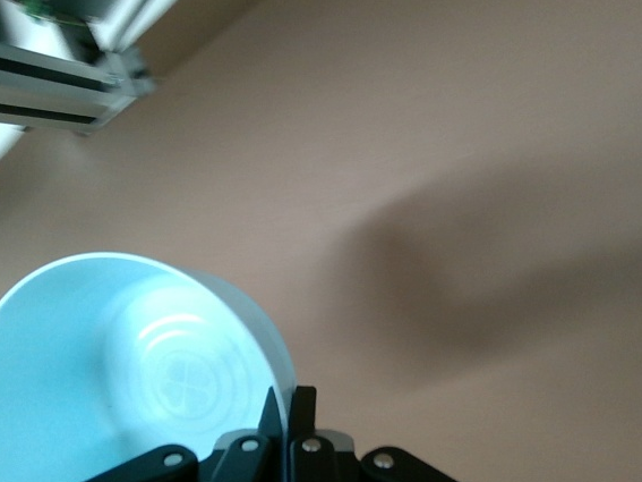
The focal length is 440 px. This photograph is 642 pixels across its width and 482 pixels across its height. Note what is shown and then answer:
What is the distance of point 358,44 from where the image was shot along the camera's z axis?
0.950 feet

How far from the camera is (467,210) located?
0.28m

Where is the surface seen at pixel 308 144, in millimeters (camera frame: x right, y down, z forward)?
(-9, -68, 312)

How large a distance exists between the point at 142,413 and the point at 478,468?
233 mm

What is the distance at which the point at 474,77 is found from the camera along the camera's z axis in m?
0.27

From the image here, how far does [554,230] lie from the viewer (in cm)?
26.1

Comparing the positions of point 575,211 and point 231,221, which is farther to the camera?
point 231,221

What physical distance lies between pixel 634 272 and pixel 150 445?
27.0 cm

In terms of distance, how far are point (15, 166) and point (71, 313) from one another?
337mm

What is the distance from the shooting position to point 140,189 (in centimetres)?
37.1

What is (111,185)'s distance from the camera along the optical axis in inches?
15.03

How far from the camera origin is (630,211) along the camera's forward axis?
0.24m

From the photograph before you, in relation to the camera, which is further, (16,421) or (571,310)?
(571,310)

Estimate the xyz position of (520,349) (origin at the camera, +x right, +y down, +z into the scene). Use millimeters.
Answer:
(128, 70, 277)

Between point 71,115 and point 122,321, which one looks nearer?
point 122,321

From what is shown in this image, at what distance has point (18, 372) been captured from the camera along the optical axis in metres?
0.16

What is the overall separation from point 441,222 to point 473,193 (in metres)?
0.03

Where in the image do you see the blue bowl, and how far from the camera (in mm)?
(117,375), 184 mm
